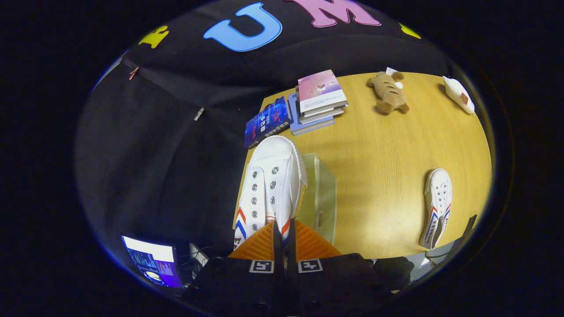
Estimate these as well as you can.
camera-to-plush toy at pixel (388, 93) distance - 32.2 cm
nearer of the point at (274, 91) and the counter at pixel (383, 145) - the counter at pixel (383, 145)
depth of the point at (270, 271) - 5.6 cm
the point at (380, 93) vs the point at (223, 186) closest - the point at (380, 93)
the point at (230, 69) depth (from camera) - 61.9 cm
